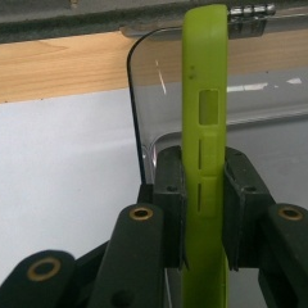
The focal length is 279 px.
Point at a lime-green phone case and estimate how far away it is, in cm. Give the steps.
Location: (204, 159)
Endpoints: (182, 156), (225, 156)
Apparent size = 225 − 182 = 43 px
Real size ≈ 1.4 cm
Distance from the camera = focal length × real size ÷ apparent size = 279 × 1.4 ÷ 43 = 9.1 cm
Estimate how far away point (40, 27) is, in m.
1.23
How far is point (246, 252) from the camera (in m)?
0.08
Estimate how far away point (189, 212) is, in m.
0.09
